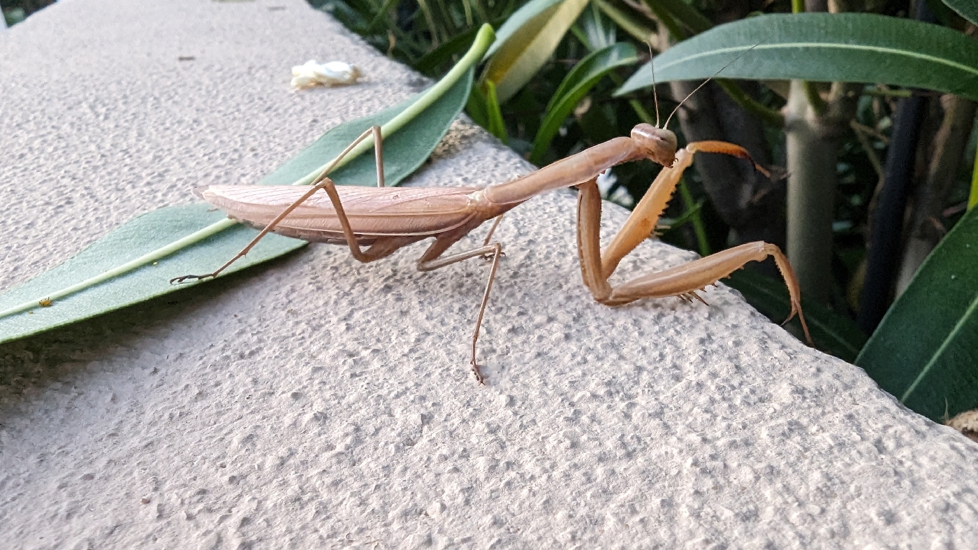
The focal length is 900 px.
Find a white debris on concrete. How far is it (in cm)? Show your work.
Pixel: (325, 75)
Edges: (293, 75), (361, 73)
Apparent size = sqrt((361 - 293)^2 + (75 - 73)^2) = 68 px
Actual size ≈ 2.0 cm
Depth = focal length * actual size / apparent size = 900 * 2.0 / 68 = 26.5 cm
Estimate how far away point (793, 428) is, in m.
0.136
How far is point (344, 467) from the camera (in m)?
0.133
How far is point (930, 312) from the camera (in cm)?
16.3
